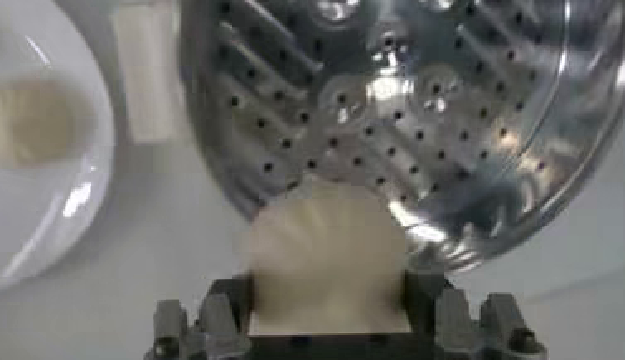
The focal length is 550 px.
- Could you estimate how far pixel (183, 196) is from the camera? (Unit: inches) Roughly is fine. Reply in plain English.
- Looking through the camera, pixel (183, 196) is about 22in away.
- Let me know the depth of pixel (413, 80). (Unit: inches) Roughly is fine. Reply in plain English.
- The depth of pixel (413, 80) is 16in.
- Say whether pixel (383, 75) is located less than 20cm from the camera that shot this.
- no
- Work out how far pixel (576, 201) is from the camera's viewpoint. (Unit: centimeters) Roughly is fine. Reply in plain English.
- The depth of pixel (576, 201) is 65cm.
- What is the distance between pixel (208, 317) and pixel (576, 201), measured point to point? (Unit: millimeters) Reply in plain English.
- The distance of pixel (208, 317) from pixel (576, 201) is about 585mm.
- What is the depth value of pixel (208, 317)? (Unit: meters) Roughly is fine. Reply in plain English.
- Pixel (208, 317) lies at roughly 0.18m from the camera.
